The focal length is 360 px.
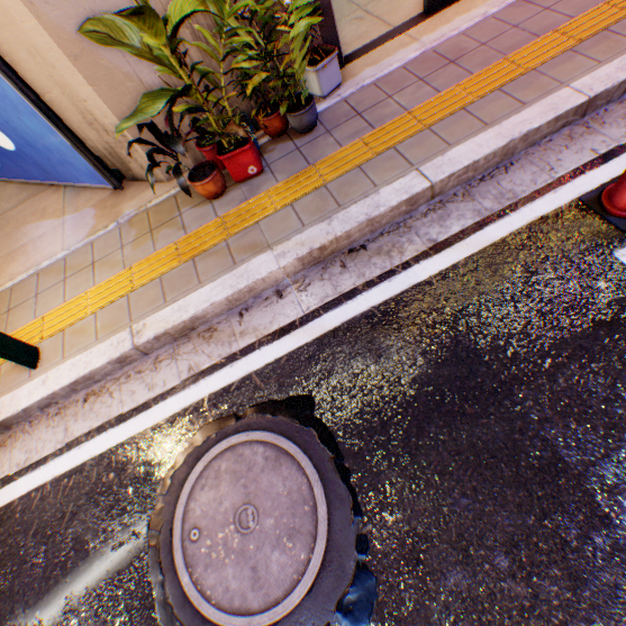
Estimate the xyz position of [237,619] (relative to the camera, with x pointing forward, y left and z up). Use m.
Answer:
(2.07, 0.42, -1.71)

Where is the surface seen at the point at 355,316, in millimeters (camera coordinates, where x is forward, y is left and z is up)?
(2733, -320, -18)

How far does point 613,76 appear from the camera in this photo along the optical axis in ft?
9.23

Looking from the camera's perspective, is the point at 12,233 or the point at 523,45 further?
the point at 12,233

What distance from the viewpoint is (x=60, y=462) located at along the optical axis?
9.50ft

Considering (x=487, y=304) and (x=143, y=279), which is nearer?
(x=487, y=304)

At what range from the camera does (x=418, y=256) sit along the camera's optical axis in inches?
111

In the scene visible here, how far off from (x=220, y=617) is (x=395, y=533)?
110 cm

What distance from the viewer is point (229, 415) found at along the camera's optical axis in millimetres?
2657

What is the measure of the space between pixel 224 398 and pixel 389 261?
5.46 ft

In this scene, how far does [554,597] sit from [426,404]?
1.02 metres

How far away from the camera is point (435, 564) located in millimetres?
1935

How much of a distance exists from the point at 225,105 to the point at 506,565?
372cm

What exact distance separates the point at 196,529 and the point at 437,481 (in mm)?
1546

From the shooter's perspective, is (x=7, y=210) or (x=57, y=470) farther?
(x=7, y=210)

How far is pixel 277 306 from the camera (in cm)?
297

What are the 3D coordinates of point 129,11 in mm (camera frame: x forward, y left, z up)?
(2140, 1142, 1880)

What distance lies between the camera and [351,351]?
103 inches

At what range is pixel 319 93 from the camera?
373 centimetres

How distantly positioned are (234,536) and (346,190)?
2690mm

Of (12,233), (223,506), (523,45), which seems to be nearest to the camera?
(223,506)

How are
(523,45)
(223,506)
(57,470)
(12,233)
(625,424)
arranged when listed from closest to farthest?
(625,424) → (223,506) → (57,470) → (523,45) → (12,233)

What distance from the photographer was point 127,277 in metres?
3.38
